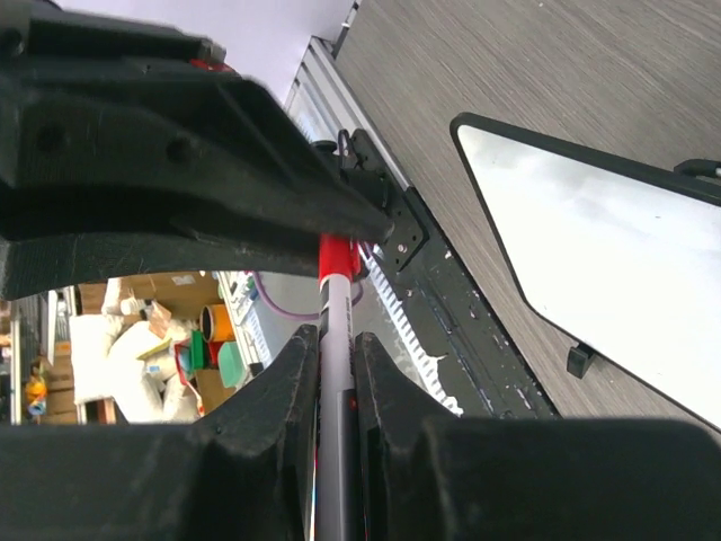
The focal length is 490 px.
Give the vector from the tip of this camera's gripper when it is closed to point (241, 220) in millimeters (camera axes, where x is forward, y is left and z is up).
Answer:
(16, 33, 37)

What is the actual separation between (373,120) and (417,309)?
0.255 meters

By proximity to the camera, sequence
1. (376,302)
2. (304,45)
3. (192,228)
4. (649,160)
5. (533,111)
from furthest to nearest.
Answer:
(304,45)
(376,302)
(533,111)
(649,160)
(192,228)

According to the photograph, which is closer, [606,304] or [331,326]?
[331,326]

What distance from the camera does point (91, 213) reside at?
0.138 metres

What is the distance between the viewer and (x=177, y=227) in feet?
0.498

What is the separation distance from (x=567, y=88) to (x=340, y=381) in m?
0.390

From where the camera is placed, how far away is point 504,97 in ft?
1.525

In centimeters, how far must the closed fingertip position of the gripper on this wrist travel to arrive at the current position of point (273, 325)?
75.7

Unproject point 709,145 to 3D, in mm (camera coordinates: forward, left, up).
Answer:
(329, -233, 83)

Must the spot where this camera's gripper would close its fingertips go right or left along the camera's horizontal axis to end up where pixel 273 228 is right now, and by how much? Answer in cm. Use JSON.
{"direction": "left", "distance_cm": 2.4}

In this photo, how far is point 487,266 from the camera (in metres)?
0.486

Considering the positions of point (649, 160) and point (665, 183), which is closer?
point (665, 183)

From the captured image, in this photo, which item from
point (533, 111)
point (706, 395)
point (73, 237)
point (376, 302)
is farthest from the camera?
point (376, 302)

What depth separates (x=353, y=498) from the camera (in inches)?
3.58

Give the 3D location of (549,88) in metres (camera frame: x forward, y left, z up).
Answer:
(0.426, -0.163, 0.157)

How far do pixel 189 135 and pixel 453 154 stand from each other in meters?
0.424

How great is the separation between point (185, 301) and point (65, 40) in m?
3.217

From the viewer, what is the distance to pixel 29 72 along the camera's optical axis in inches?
4.20

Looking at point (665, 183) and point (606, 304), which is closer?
point (665, 183)

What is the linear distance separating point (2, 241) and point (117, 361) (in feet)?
11.460

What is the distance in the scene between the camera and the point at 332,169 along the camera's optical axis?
176mm

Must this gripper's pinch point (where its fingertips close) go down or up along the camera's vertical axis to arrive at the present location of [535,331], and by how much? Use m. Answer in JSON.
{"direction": "down", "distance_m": 0.036}

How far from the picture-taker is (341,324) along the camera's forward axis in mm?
137

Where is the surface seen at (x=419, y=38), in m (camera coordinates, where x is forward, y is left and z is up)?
(0.560, -0.067, 0.264)

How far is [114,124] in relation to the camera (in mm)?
118

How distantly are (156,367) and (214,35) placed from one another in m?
2.892
